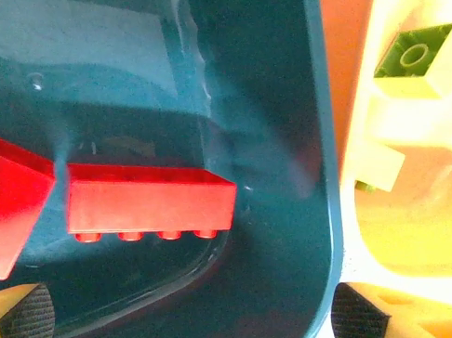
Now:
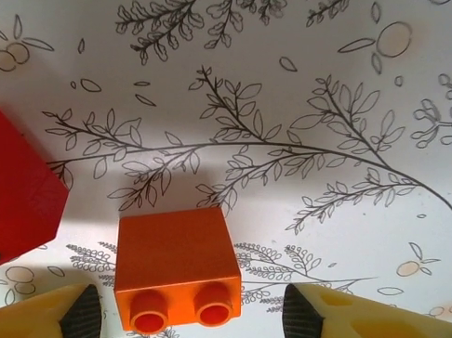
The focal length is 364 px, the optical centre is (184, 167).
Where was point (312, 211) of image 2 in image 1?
out of view
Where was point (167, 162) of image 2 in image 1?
out of view
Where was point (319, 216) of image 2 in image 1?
out of view
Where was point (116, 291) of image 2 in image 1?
moved
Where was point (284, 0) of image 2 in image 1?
out of view
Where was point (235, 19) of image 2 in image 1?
out of view
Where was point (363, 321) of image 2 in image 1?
on the gripper
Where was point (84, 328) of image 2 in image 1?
on the gripper
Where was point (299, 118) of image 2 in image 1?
out of view
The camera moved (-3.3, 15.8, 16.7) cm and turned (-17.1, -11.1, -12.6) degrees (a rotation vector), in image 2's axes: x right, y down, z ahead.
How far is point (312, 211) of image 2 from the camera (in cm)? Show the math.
Same point in image 1: out of view, so can't triangulate
Depth by eye ≈ 11.7 cm
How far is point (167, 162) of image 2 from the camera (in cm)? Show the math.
Same point in image 1: out of view, so can't triangulate
Depth by eye ≈ 10.3 cm
